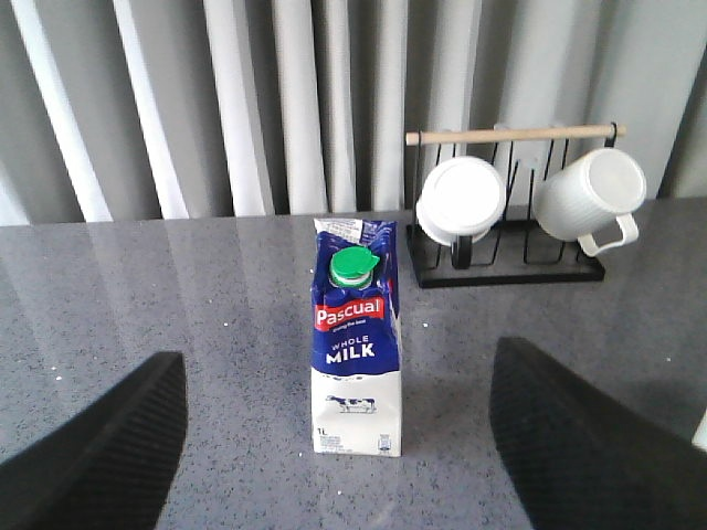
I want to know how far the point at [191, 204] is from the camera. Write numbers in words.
Eighty centimetres.
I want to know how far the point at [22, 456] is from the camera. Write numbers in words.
Seven centimetres.
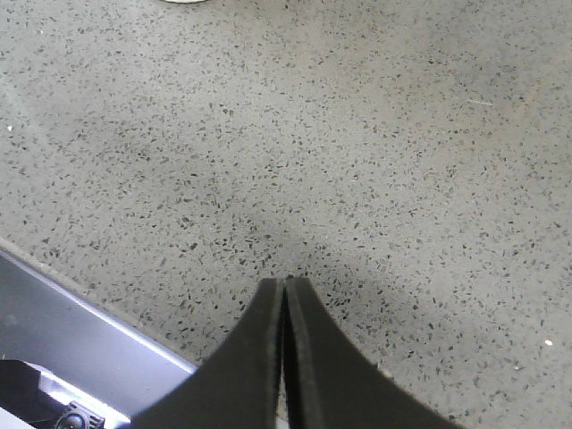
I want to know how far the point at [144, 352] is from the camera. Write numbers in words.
Nineteen centimetres.
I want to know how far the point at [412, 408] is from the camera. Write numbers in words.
Six centimetres.
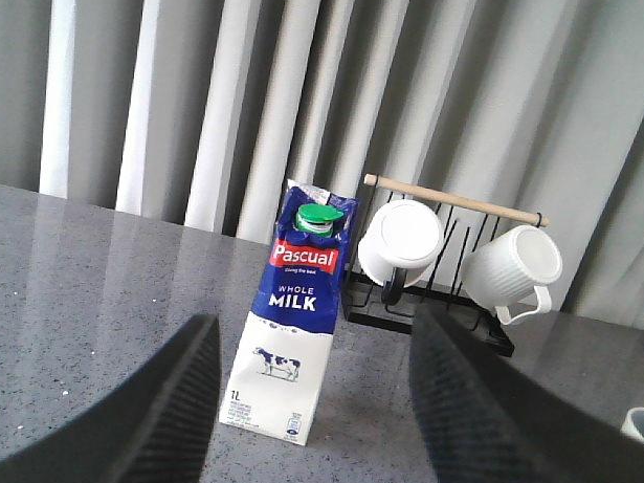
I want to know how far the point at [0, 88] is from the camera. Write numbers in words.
Seventy-five centimetres.
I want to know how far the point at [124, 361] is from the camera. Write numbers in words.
Forty-eight centimetres.
